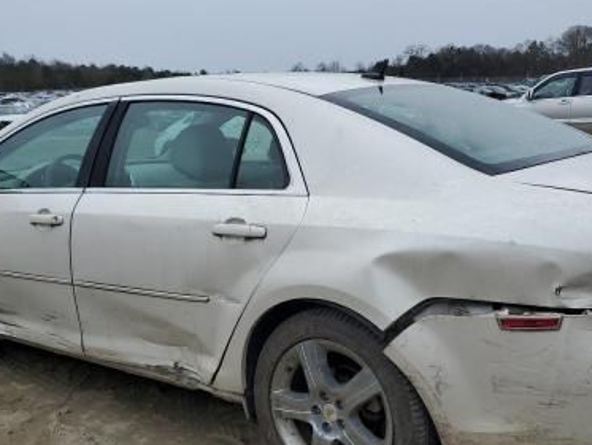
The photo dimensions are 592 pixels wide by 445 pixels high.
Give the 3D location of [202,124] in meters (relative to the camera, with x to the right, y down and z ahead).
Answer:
(-0.38, -0.39, 3.33)

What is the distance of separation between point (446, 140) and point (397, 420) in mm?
983

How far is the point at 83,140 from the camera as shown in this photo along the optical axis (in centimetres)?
377

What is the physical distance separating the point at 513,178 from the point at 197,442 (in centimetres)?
177

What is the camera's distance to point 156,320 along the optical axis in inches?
130

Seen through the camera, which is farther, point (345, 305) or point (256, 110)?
point (256, 110)

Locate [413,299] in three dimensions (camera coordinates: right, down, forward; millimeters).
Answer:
(362, 237, 2498)

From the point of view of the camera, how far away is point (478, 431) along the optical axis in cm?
245

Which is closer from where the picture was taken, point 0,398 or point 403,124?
point 403,124

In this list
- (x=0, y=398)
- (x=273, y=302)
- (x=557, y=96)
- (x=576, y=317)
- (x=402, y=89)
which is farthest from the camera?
(x=557, y=96)

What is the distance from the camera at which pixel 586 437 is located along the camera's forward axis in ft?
7.58

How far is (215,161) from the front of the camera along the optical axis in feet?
10.6

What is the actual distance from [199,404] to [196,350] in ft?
2.57

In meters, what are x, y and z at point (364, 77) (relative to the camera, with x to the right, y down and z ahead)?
(0.30, -0.63, 3.62)

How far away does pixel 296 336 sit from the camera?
2813 millimetres

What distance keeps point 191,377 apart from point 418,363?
1102mm

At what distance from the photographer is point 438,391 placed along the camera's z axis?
2476 millimetres

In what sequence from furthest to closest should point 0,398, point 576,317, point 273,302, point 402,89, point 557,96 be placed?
point 557,96 > point 0,398 > point 402,89 > point 273,302 > point 576,317

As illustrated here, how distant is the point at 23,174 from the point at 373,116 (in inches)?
76.4

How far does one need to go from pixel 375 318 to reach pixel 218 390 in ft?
2.89

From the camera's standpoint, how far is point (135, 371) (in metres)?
3.48

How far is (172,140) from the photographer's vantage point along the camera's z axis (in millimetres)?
3453
